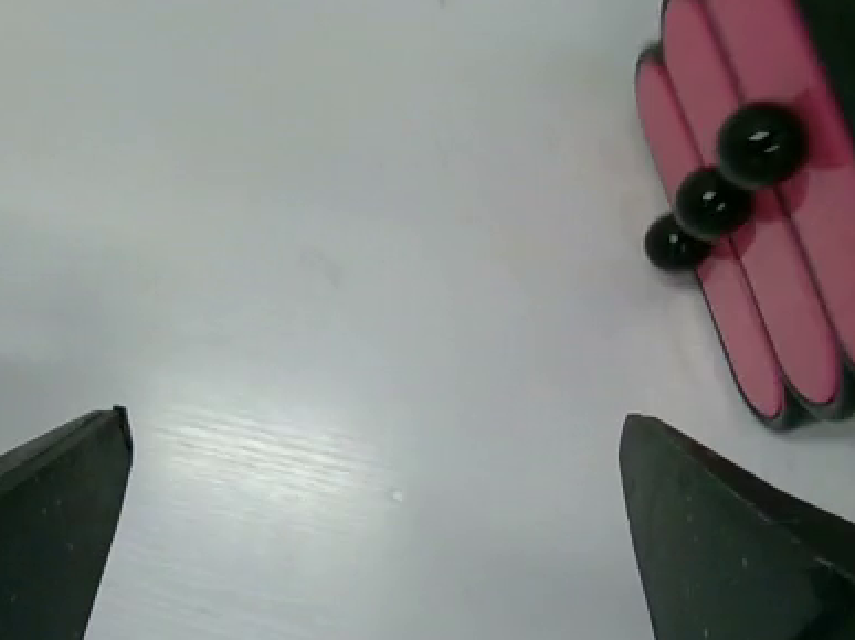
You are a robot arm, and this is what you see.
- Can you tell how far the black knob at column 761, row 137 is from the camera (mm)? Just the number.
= 300
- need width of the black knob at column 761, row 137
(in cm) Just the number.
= 2.9
